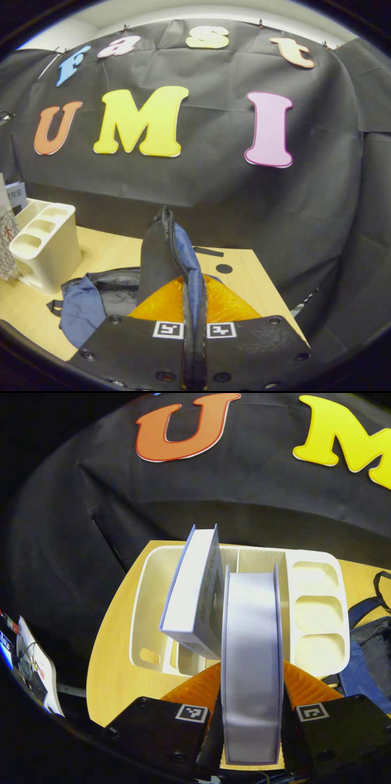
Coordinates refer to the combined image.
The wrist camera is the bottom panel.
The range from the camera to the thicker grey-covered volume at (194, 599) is 5.9 inches.
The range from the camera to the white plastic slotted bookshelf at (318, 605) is 8.7 inches.
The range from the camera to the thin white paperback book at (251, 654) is 4.0 inches.
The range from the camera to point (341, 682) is 8.3 inches.
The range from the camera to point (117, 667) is 13.9 inches.
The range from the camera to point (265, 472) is 11.8 inches.
